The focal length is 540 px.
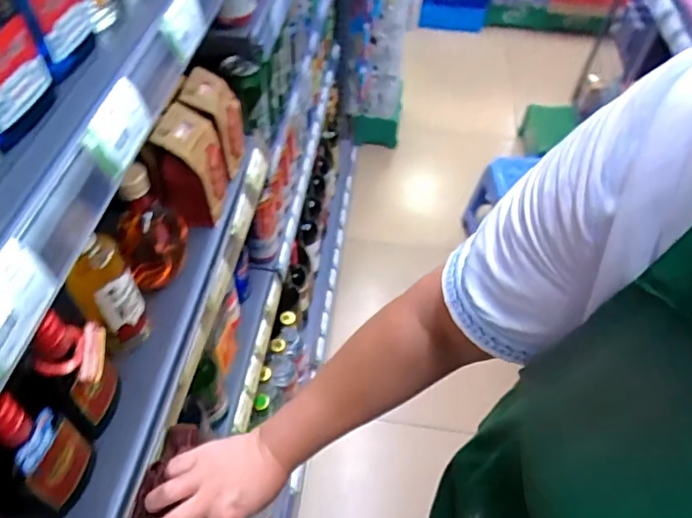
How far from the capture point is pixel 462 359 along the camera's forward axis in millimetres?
446

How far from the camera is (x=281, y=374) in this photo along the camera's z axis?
1.17 meters

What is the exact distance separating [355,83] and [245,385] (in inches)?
56.04

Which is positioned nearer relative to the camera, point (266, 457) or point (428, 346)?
point (428, 346)

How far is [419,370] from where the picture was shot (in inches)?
17.45

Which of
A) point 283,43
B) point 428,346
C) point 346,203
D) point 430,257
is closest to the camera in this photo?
point 428,346

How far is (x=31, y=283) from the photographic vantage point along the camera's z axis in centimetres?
27.6

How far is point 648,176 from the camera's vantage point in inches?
8.74

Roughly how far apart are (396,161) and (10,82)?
2.03 meters

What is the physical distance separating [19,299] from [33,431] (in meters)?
0.19

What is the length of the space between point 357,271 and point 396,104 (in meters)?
0.82

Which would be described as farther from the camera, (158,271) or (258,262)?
(258,262)

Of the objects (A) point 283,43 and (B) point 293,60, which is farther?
(B) point 293,60

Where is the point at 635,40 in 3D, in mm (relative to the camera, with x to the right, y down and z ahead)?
(887, -672, 1720)

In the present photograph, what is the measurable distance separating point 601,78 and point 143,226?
2195mm

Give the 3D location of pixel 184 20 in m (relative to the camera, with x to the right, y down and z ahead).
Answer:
(-0.142, -0.208, 0.467)

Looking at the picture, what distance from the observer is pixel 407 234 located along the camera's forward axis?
2065mm

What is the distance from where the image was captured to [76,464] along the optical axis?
1.505 ft

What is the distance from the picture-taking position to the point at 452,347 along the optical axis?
43.2cm

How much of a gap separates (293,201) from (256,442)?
0.79 m

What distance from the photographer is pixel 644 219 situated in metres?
0.22

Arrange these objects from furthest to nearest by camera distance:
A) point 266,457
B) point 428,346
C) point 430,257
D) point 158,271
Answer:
point 430,257 → point 158,271 → point 266,457 → point 428,346

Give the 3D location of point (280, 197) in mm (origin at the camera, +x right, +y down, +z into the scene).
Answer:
(-136, -125, 1107)
